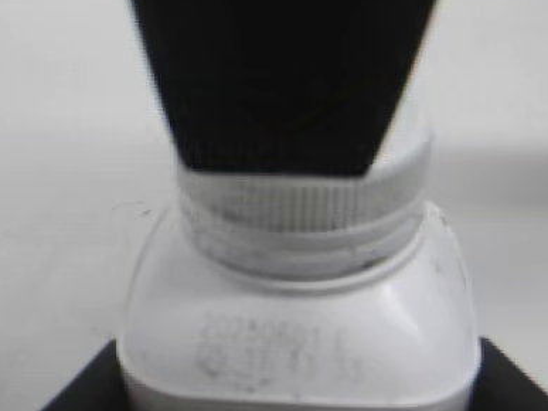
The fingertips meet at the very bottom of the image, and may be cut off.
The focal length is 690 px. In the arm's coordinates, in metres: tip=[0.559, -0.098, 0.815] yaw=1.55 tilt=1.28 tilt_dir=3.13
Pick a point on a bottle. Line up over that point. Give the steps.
Bottle: at (296, 394)
Going straight down, the gripper lands at: (297, 392)
Gap right in the image ≈ 0.000 m
Gap up in the image ≈ -0.015 m
Image right, in the arm's axes = (cos(yaw), sin(yaw)) = (cos(1.55), sin(1.55)) = (0.021, 1.000)
Image up, in the arm's axes = (-sin(yaw), cos(yaw)) = (-1.000, 0.021)
Move = gap right × image right + gap up × image up = 0.000 × (0.021, 1.000) + (-0.015) × (-1.000, 0.021) = (0.015, 0.000) m
New position = tip + move = (0.559, -0.098) + (0.015, 0.000) = (0.574, -0.098) m
Distance to move = √(0.015² + 0.000²) = 0.015 m
Lined up to begin with (within 0.02 m)? 0.015 < 0.02, so yes
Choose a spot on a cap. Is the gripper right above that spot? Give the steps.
Cap: at (302, 217)
Going straight down, the gripper lands at: (297, 392)
Gap right in the image ≈ 0.002 m
Gap up in the image ≈ -0.002 m
Image right, in the arm's axes = (cos(yaw), sin(yaw)) = (cos(1.55), sin(1.55)) = (0.021, 1.000)
Image up, in the arm's axes = (-sin(yaw), cos(yaw)) = (-1.000, 0.021)
Move = gap right × image right + gap up × image up = 0.002 × (0.021, 1.000) + (-0.002) × (-1.000, 0.021) = (0.002, 0.002) m
New position = tip + move = (0.559, -0.098) + (0.002, 0.002) = (0.561, -0.096) m
Distance to move = √(0.002² + 0.002²) = 0.003 m
Lined up (within 0.02 m)? 0.003 < 0.02, so yes
